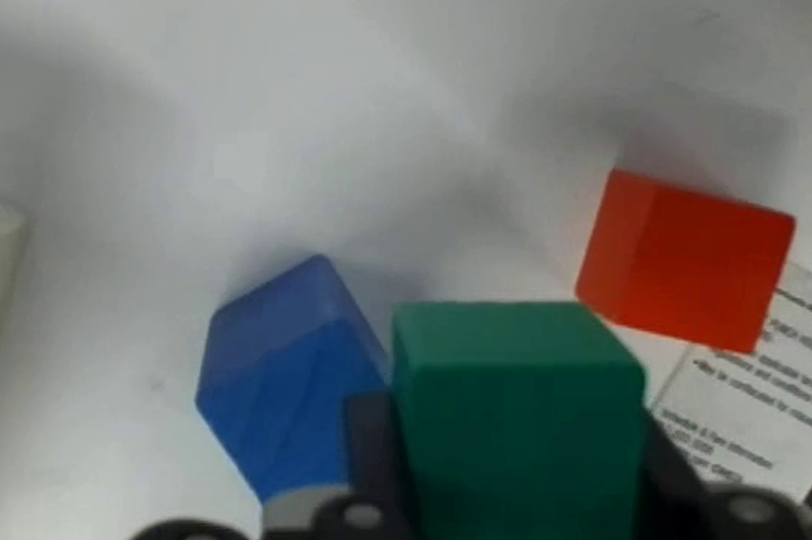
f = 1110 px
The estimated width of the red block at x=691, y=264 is 39 mm.
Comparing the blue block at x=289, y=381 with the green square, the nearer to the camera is the green square.
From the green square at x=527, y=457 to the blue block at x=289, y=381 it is 56 mm.
